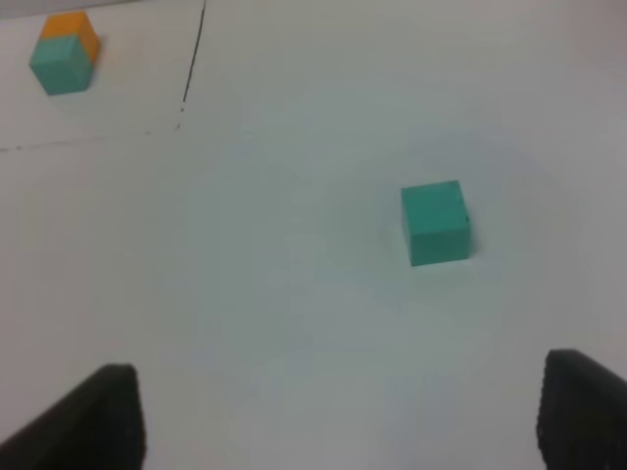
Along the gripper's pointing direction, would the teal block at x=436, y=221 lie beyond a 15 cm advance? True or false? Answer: true
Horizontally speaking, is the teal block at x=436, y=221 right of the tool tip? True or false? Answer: true
